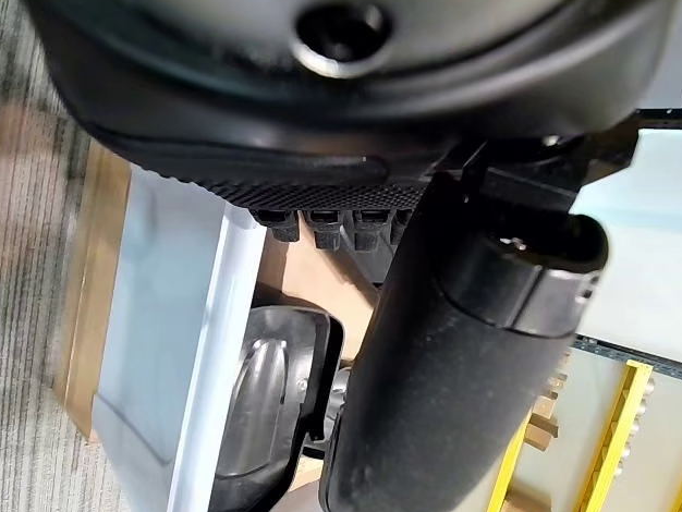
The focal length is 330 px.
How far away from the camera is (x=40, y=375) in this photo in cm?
56.6

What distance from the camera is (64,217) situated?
0.543m

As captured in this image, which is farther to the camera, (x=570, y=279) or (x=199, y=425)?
(x=199, y=425)

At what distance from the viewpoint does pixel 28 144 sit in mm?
494

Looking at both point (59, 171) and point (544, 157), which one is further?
point (59, 171)

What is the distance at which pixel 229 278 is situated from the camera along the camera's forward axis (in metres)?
0.249

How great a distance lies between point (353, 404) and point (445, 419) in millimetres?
22

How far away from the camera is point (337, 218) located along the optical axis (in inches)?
5.88

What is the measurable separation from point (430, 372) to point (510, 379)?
14 mm

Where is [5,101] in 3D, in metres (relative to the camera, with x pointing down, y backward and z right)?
(-0.208, -0.464, -0.452)

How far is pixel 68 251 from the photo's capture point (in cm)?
55.5

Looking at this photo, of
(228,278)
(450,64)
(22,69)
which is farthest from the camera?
(22,69)

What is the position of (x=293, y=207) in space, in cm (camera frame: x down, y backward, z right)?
(-1.6, -11.1, -1.5)

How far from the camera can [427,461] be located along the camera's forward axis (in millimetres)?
70

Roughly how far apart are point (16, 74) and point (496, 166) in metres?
0.663

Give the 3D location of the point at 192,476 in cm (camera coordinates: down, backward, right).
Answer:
(17.6, -26.3, -11.8)

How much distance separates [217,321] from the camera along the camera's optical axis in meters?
0.252

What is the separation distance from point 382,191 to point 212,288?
8.12 inches

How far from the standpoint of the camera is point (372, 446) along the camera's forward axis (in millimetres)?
72

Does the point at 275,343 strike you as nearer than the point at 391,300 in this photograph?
No

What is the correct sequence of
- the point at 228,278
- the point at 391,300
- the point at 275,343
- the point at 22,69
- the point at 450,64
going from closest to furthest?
the point at 450,64, the point at 391,300, the point at 228,278, the point at 275,343, the point at 22,69

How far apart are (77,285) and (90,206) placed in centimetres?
12.2

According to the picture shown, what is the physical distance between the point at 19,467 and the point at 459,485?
82.3cm
